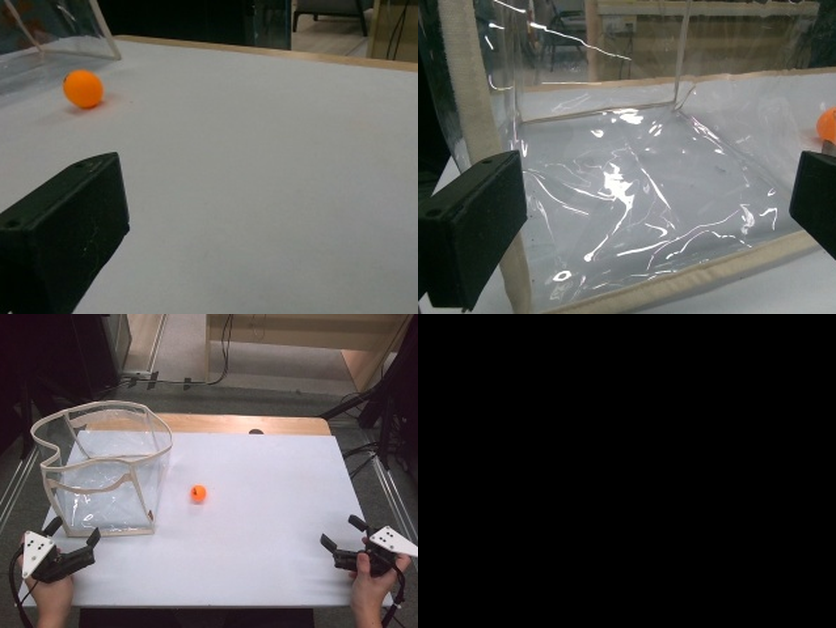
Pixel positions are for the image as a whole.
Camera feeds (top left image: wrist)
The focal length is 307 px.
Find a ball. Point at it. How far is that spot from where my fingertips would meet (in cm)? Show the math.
Where the fingertips would meet: pixel (276, 186), depth ~ 11.2 cm
Ball: pixel (84, 89), depth ~ 33.0 cm
Ahead = object depth - fingertip depth = 33.0 - 11.2 = 21.8 cm
Right of the fingertips ~ -19.2 cm
Down from the fingertips ~ -9.3 cm
Straight-line distance = sqrt(ahead**2 + right**2 + down**2) = sqrt(21.8**2 + (-19.2)**2 + (-9.3)**2) = 30.5 cm
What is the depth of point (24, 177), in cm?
24.6
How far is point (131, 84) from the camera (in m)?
0.401
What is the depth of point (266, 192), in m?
0.212
